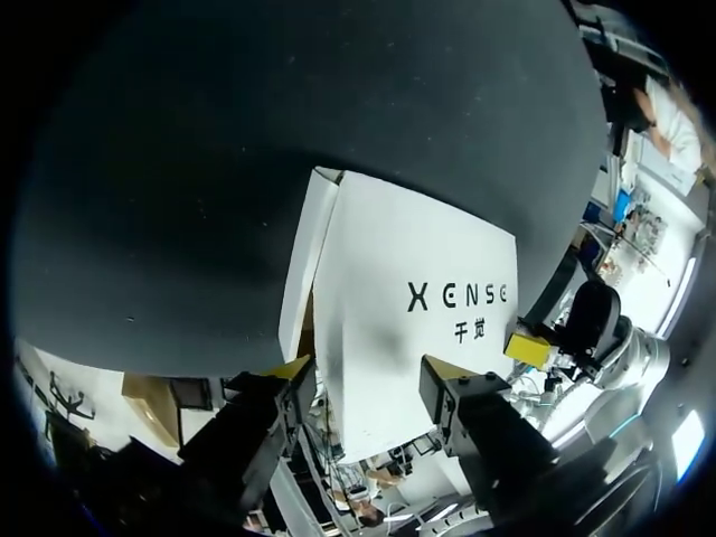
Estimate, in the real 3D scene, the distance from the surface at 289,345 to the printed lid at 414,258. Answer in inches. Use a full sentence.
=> The vector from the surface at 289,345 to the printed lid at 414,258 has a length of 4.1 in.
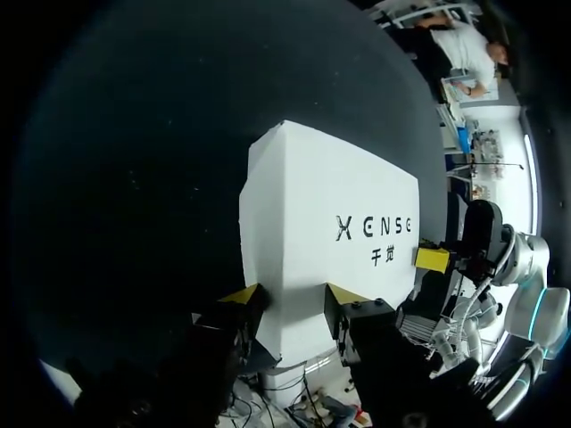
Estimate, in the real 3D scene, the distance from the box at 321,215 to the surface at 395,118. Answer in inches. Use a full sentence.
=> The vector from the box at 321,215 to the surface at 395,118 has a length of 10.2 in.
